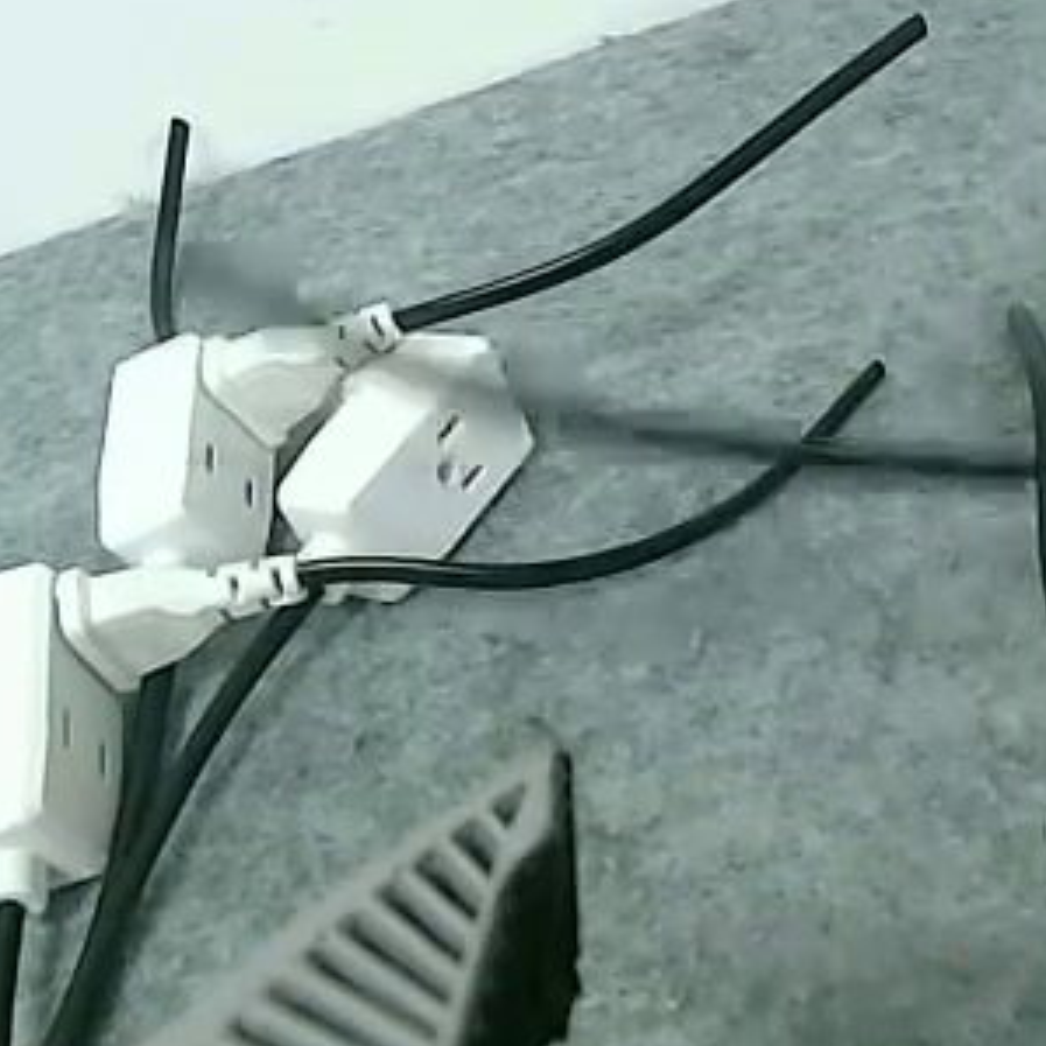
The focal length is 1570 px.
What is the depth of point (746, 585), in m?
0.285
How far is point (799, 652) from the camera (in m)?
0.271
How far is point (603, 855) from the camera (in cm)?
24.8
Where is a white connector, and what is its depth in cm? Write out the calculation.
Position in the image: (421, 442)
Edge pixels: (330, 553), (492, 351)
Apparent size = sqrt((492 - 330)^2 + (553 - 351)^2) = 259 px
True size: about 5.1 cm
Depth = focal length * true size / apparent size = 1570 * 5.1 / 259 = 30.9 cm
